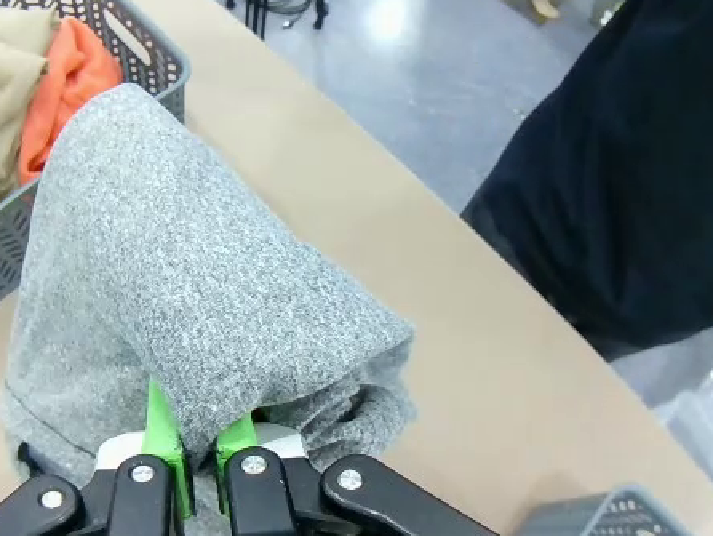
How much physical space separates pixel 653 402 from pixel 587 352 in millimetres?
1172

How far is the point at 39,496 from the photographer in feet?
0.28

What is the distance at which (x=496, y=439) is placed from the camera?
486 millimetres

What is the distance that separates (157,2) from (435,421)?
1.763 ft

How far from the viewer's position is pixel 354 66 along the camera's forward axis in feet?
5.55

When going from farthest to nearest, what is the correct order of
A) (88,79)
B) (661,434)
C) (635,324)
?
(635,324) → (661,434) → (88,79)

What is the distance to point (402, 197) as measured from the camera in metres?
0.56

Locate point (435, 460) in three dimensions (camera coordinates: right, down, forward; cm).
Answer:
(6.8, 16.1, 47.1)

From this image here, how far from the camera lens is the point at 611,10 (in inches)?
81.26

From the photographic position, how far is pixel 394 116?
5.396ft

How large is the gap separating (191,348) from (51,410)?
3.06 inches

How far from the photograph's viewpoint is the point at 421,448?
472 millimetres

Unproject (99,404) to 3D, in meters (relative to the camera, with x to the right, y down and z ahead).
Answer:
(-0.071, 0.039, 0.150)

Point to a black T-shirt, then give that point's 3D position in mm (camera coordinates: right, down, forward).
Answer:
(705, 98), at (257, -121, 361)

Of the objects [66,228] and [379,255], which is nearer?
[66,228]

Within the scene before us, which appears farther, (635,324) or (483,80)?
(483,80)

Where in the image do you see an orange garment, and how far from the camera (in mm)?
[74,76], 417 mm

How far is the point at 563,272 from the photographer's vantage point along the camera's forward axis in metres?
0.60

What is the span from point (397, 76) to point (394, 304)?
1.34 meters

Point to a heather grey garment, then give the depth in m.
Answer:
(176, 292), 0.125 m
